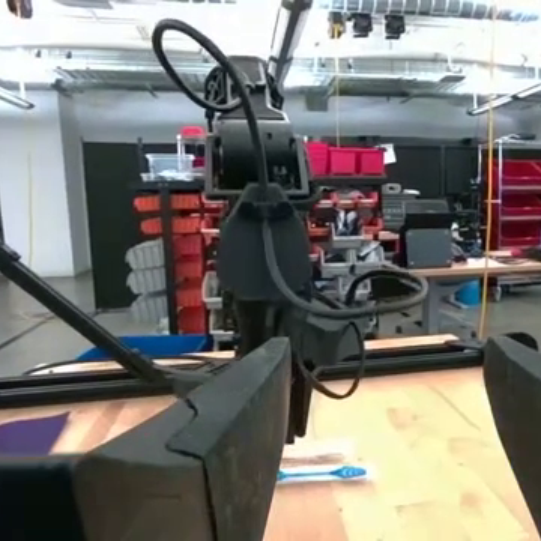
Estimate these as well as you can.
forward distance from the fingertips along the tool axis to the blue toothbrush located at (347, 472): 28 centimeters
